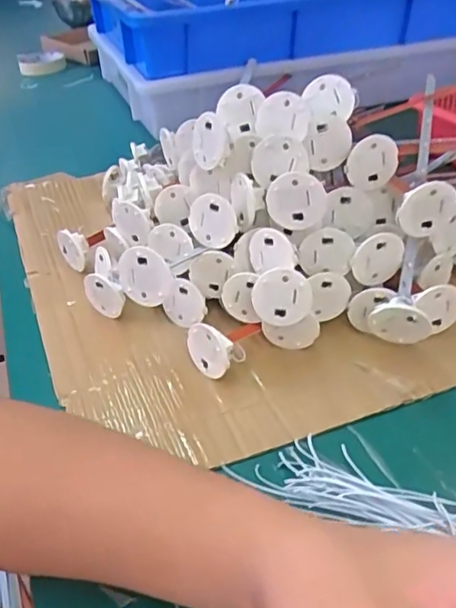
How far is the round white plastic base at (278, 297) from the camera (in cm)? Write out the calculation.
Endpoints: (250, 297), (312, 297)
Physical span ≈ 4.1 cm
Span in pixels = 312 − 250 = 62 px
Focal length ≈ 570 px
Depth = focal length × physical span / span in pixels = 570 × 4.1 / 62 = 37.7 cm
